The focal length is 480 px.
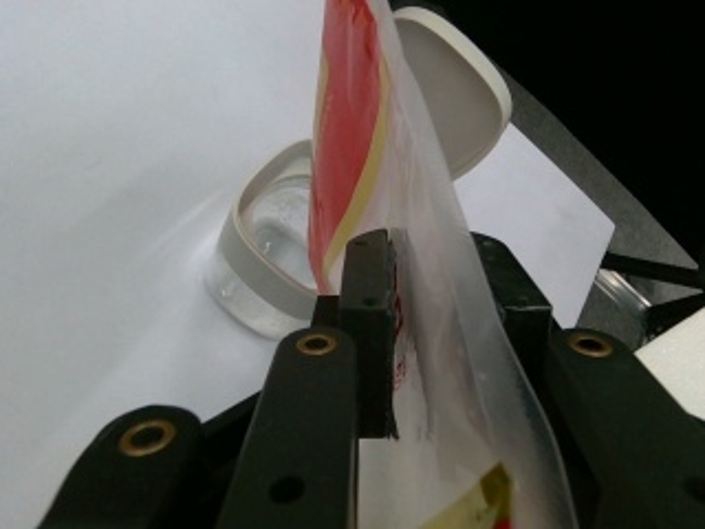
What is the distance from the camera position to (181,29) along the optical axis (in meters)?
0.349

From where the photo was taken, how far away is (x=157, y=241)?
0.969ft

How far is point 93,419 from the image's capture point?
254mm

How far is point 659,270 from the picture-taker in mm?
1291

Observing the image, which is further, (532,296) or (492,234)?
(492,234)

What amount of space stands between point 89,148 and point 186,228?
74 millimetres

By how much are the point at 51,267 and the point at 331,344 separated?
253 mm

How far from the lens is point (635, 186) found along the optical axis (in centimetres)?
127.0

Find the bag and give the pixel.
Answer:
(349, 144)

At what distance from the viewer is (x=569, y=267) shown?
423mm

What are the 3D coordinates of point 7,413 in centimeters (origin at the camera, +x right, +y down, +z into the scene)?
(-16.9, 7.3, 24.2)

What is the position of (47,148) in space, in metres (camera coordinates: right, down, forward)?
(-0.179, -0.068, 0.288)

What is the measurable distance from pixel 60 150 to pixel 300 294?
0.187 meters

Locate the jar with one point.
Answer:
[263, 252]

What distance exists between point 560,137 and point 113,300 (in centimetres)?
145.8

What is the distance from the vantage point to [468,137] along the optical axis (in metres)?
0.210

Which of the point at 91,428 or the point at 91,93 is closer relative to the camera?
the point at 91,428

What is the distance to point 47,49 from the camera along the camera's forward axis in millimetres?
307

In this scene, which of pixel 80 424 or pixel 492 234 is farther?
pixel 492 234
